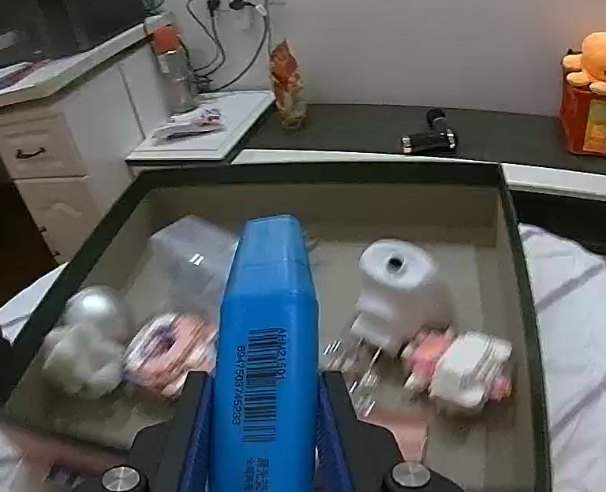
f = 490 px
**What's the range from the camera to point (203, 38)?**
133.3 centimetres

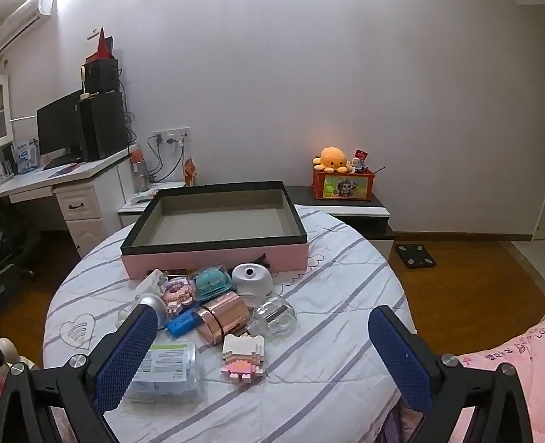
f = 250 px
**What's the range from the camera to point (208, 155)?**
148.1 centimetres

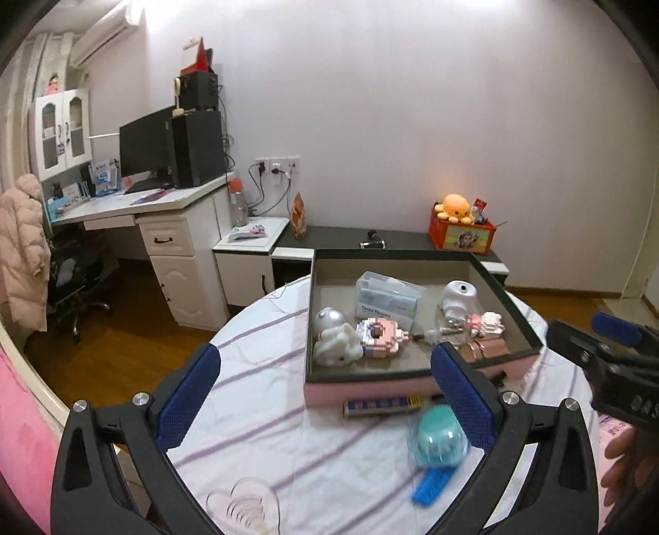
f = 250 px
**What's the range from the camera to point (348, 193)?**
132.6 centimetres

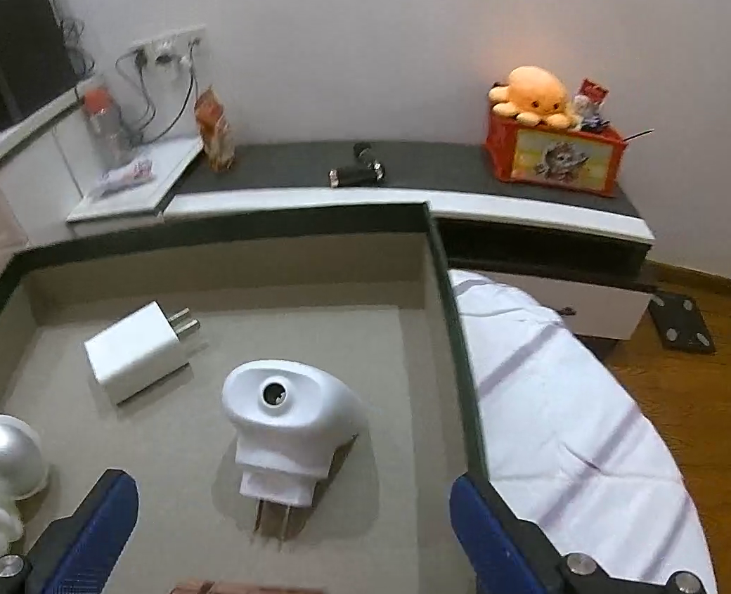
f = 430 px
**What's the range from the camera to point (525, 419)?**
19.7 centimetres

